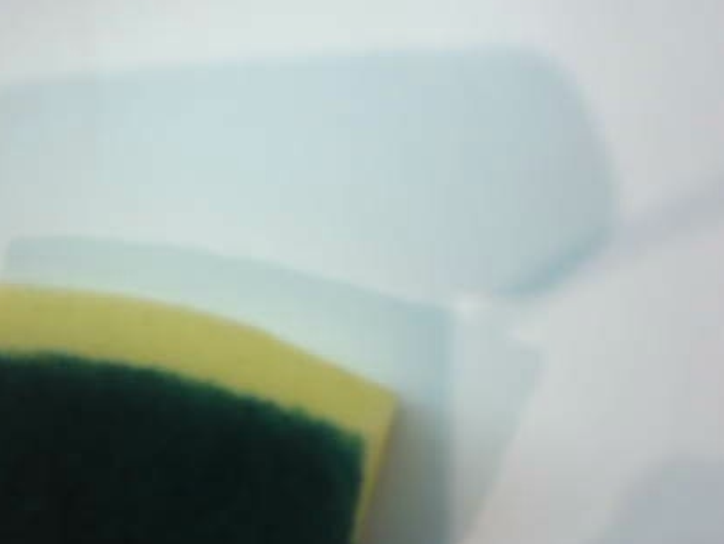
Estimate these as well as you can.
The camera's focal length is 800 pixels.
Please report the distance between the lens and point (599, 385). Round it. 8 centimetres
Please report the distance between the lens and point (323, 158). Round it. 9 centimetres
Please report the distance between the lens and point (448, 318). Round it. 8 centimetres
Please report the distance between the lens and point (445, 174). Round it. 8 centimetres
